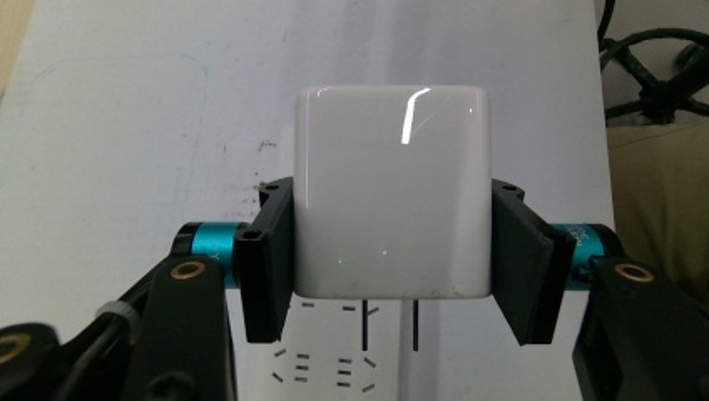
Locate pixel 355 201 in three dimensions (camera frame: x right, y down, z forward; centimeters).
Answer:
(0.0, 0.0, 7.7)

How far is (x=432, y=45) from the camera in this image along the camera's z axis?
0.28 metres

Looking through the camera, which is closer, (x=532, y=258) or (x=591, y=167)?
(x=532, y=258)

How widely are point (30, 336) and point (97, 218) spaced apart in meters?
0.28

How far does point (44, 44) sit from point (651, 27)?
123.2 centimetres

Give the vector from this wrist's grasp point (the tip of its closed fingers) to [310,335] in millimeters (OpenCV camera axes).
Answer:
(-36, 72, 101)

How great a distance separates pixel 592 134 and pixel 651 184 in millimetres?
134

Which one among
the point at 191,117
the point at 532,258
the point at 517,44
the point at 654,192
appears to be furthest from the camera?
the point at 654,192

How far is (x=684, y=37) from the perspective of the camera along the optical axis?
80.7cm

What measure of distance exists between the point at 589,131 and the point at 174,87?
32.2cm

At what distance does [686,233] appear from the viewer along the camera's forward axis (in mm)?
320

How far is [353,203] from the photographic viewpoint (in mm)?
77

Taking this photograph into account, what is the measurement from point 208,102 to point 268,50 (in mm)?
65

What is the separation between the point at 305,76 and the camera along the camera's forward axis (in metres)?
0.29

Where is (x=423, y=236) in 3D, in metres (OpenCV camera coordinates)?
(0.015, 0.008, 0.078)

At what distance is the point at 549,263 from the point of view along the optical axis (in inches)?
2.41

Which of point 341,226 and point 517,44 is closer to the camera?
point 341,226

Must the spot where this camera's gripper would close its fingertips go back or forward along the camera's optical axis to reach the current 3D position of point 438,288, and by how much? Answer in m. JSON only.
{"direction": "back", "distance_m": 0.035}

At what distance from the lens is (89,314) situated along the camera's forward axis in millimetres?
270

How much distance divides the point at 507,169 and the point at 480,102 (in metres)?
0.19

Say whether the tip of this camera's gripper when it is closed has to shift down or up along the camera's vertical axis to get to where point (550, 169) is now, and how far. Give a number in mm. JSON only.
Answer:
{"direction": "up", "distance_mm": 29}

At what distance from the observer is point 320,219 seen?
0.08 metres

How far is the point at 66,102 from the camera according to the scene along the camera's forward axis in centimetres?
31.8

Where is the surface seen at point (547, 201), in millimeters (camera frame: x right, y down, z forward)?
(128, 0, 240)

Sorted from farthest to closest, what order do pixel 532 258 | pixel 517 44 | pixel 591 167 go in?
pixel 517 44 > pixel 591 167 > pixel 532 258

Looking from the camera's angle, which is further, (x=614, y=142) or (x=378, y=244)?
(x=614, y=142)

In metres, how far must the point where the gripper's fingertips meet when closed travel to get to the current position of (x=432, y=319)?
0.14
